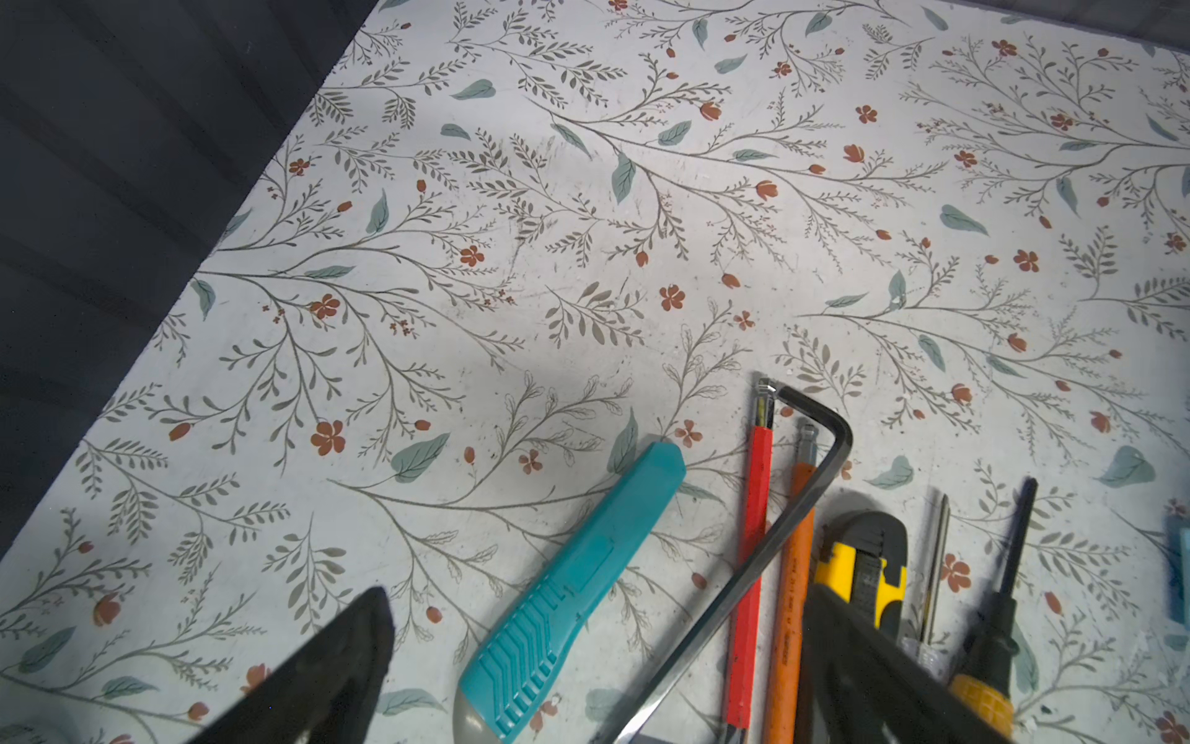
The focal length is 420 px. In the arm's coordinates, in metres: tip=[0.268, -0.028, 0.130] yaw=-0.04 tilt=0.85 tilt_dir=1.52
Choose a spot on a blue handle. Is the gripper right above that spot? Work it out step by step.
Blue handle: pixel (510, 675)
Going straight down, the gripper lands at: (589, 582)
Offset right in the picture ≈ -0.035 m
Offset up in the picture ≈ -0.033 m
Picture right, in the arm's axes = (cos(yaw), sin(yaw)) = (cos(-0.04), sin(-0.04)) = (0.999, -0.040)
Picture up, in the arm's axes = (-sin(yaw), cos(yaw)) = (0.040, 0.999)
Move = offset right × picture right + offset up × picture up = -0.035 × (0.999, -0.040) + (-0.033) × (0.040, 0.999) = (-0.036, -0.032) m
New position = tip + move = (0.268, -0.028) + (-0.036, -0.032) = (0.232, -0.060) m
Length of the move = √((-0.036)² + (-0.032)²) = 0.048 m
Lined up (within 0.02 m)? 0.048 ≥ 0.02, so no
